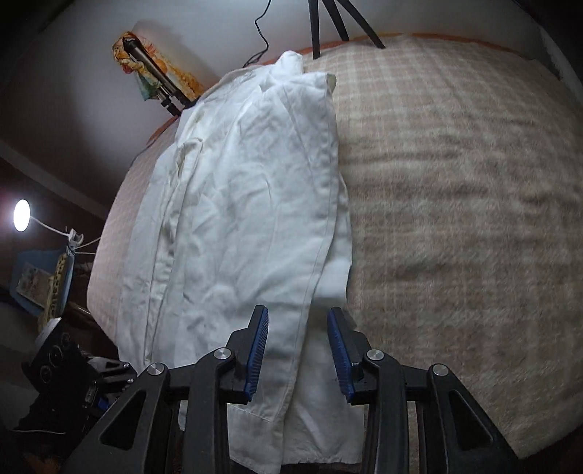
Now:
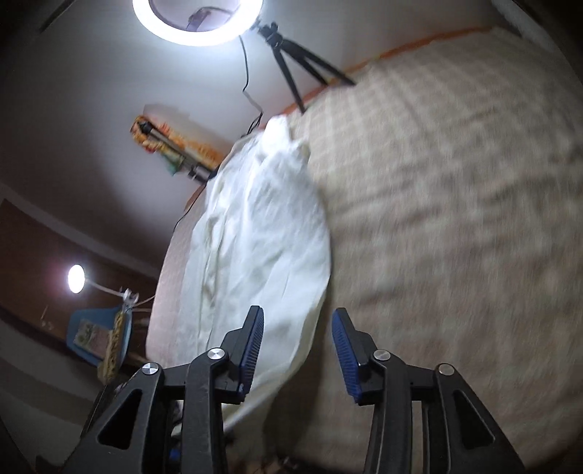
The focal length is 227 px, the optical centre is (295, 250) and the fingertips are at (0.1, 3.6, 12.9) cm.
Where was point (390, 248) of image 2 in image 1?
[434, 217]
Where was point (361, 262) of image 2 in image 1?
[398, 223]
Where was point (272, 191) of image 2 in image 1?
[271, 120]
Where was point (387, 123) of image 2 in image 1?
[425, 91]
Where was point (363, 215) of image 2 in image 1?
[400, 171]
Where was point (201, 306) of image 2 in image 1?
[156, 252]
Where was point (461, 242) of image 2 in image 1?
[506, 231]
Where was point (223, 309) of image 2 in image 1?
[185, 257]
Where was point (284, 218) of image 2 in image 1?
[279, 151]
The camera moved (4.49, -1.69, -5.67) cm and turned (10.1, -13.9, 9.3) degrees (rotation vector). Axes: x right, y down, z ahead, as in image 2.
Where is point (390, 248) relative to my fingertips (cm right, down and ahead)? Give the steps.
In image 1: (434, 217)
Lens distortion: too large to triangulate
Depth ≈ 16.4 cm
Right of the camera ≈ 7.3 cm
Down from the camera ≈ -0.1 cm
From the fingertips = (right, down, depth) - fingertips = (7.3, -0.1, 16.4) - (0.1, 3.6, 12.9) = (7.2, -3.7, 3.5) cm
Between the fingers? no
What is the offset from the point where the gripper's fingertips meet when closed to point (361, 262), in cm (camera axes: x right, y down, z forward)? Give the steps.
In image 1: (398, 223)
Lens distortion: small
With the camera's turn undone = (398, 223) rotated by (-10.1, 13.9, -9.3) degrees = (469, 239)
Shift in x = 469 - 361 = 108 px
Pixels from centre = 469 - 295 = 174 px
Depth = (focal length × move right - pixels from centre × move ahead) / shift = (227 × 4.49 - 174 × (-5.67)) / 108 = (1019.23 - (-986.58)) / 108 = 2005.81 / 108 = 18.6 cm
Right of the camera ≈ 5.6 cm
Down from the camera ≈ 1.0 cm
From the fingertips = (right, down, depth) - fingertips = (5.6, 1.0, 18.6) - (0.1, 3.6, 12.9) = (5.5, -2.6, 5.7) cm
Between the fingers? no
